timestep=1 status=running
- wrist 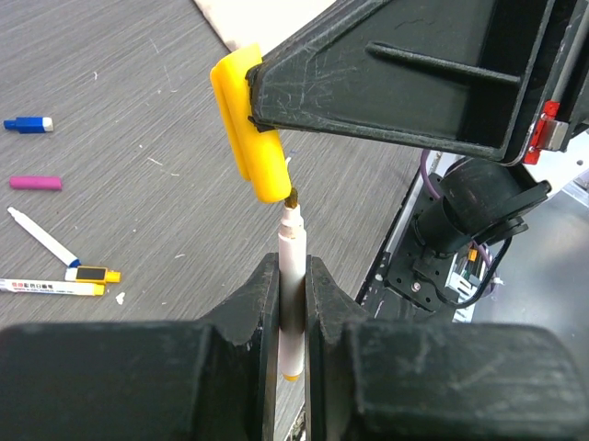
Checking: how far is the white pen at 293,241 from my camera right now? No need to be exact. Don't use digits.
eleven centimetres
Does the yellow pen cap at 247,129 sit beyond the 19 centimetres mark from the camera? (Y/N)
N
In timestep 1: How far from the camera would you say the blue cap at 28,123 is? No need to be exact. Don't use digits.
thirty-six centimetres
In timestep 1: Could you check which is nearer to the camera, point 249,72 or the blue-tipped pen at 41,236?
point 249,72
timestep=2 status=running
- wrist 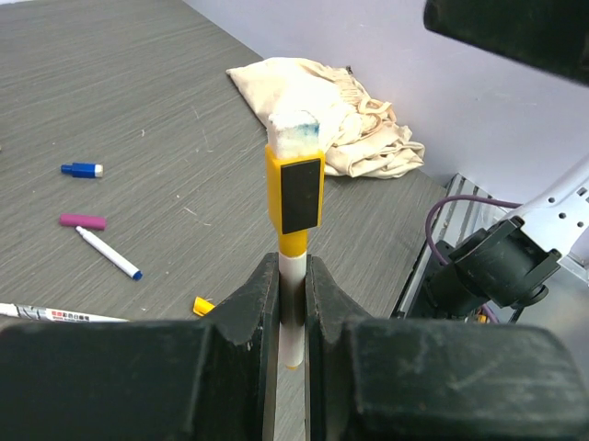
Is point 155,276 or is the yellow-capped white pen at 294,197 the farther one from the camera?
point 155,276
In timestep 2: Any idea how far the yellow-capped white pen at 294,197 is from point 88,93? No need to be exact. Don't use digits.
fifty centimetres
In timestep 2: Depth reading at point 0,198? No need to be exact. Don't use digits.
thirty-five centimetres
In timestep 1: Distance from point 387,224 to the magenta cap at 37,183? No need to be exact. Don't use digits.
thirty-eight centimetres
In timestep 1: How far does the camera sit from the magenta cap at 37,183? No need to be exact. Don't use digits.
thirty-four centimetres
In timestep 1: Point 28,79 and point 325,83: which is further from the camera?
point 28,79
